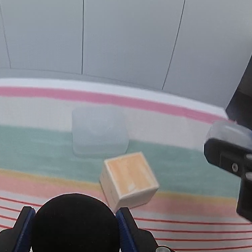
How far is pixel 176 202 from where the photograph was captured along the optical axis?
0.259 m

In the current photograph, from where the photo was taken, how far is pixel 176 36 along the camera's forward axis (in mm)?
957

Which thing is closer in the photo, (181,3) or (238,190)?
(238,190)

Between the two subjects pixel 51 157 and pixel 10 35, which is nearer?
pixel 51 157

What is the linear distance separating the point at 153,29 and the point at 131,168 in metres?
0.905

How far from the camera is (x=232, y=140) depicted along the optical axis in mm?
162

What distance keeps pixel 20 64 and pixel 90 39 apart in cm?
48.0

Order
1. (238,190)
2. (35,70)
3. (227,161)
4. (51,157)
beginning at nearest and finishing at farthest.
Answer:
(227,161)
(51,157)
(238,190)
(35,70)

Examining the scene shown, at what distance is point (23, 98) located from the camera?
35.2 cm

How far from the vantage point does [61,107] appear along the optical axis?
34.8cm

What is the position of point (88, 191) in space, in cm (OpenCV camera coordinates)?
(-4.6, 8.2, 24.3)

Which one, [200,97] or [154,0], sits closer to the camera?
[154,0]

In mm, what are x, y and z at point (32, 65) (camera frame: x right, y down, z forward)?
(-543, -389, 1122)

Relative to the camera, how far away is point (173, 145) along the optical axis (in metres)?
0.335

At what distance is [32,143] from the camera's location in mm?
280

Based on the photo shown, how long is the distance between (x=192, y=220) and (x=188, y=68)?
0.973m

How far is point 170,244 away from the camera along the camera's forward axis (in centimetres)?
21.6

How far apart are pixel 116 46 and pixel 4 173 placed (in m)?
0.940

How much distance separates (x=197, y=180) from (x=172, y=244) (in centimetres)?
11.1

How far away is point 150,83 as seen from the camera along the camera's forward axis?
116.7 cm

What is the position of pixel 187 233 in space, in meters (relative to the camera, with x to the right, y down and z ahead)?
(0.086, 0.130, 0.230)

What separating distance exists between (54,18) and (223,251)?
112.3 cm

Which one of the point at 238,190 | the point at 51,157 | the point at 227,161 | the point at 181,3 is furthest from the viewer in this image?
the point at 181,3
